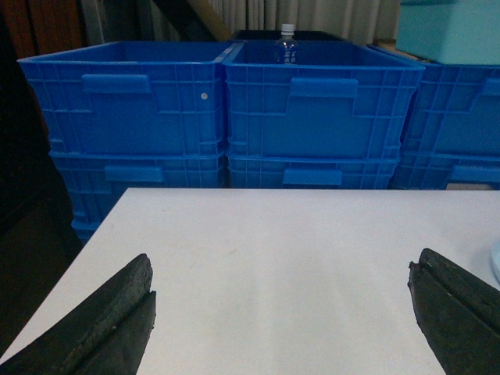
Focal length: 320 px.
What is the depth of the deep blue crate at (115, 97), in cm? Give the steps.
Physical size ≈ 30.1 cm
Endpoints: (37, 96), (224, 99)
Size in the image = √((224 - 37)² + (99 - 96)²) = 187 px
Depth = focal length · physical size / size in the image = 320 · 30.1 / 187 = 51.5 cm
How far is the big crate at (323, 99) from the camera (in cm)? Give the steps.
Physical size ≈ 29.5 cm
Endpoints: (228, 98), (409, 100)
Size in the image = √((409 - 228)² + (100 - 98)²) = 181 px
Depth = focal length · physical size / size in the image = 320 · 29.5 / 181 = 52.2 cm
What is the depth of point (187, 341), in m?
0.311
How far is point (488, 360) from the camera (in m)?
0.069
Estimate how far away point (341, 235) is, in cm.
46.4
